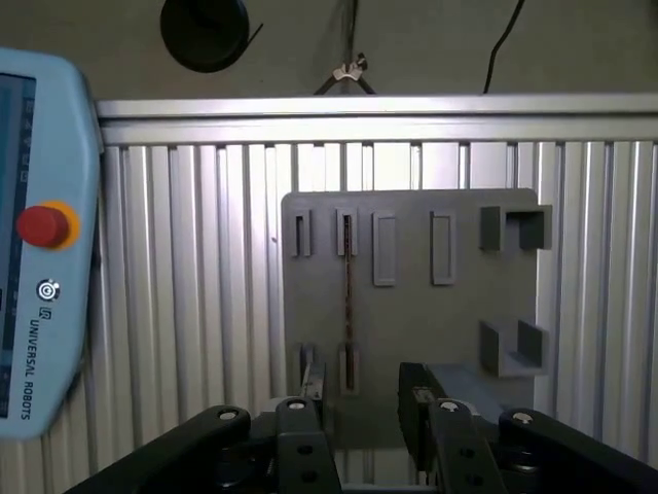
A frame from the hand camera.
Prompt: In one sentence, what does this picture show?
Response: A robot gripper is held over a grey fixture plate on a grooved metal table, with a light blue control pendant off to the left.

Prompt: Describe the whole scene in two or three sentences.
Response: Seen from above, a grey plate with several raised rectangular holders sits on a ridged metal work surface, and a thin brownish strip runs between two of the holders. A light blue pendant with a red button lies at the left, and black gripper parts reach in from the bottom. Beyond the table's edge is a plain floor with a round black object and some dark cables.

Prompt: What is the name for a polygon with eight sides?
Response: An octagon

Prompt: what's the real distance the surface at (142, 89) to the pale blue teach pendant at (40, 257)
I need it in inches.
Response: 38.6 inches

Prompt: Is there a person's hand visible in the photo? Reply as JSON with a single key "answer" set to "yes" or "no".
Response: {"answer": "no"}

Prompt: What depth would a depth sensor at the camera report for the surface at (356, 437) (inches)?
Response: 13.5 inches

